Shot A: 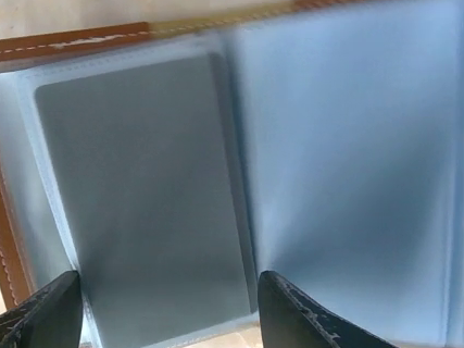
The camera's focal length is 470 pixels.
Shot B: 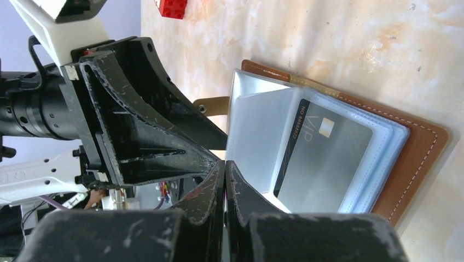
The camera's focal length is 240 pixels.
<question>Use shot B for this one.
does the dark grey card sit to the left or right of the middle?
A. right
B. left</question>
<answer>A.</answer>
